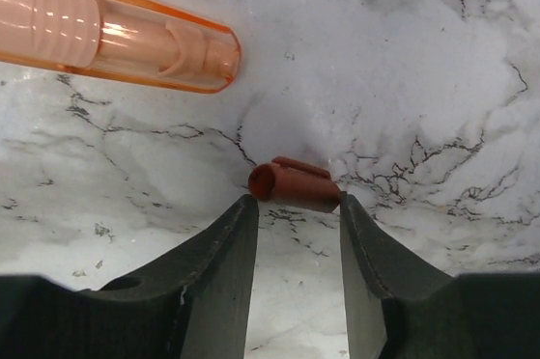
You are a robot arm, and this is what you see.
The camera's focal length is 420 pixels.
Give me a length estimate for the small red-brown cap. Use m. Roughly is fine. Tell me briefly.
Estimated 0.03 metres.

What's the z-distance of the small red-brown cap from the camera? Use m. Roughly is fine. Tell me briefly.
0.14 metres, roughly.

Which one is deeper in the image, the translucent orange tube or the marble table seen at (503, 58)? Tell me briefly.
the marble table

